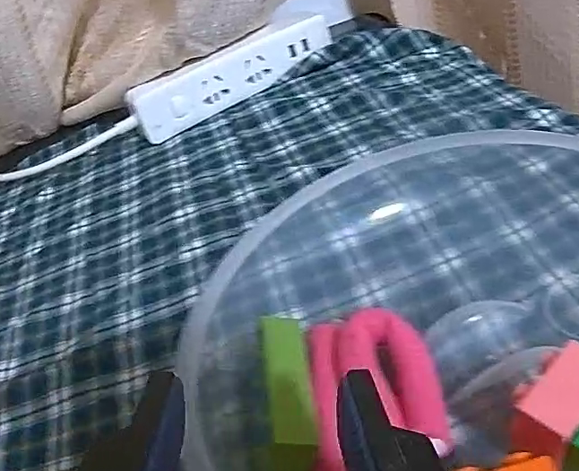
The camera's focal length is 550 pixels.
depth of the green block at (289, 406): 0.167 meters
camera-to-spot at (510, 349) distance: 0.196 meters
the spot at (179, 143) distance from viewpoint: 0.419 meters
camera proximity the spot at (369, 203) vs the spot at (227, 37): the spot at (369, 203)
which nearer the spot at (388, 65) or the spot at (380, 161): the spot at (380, 161)
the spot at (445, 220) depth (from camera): 0.266 meters
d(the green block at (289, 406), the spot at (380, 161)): 0.138 meters
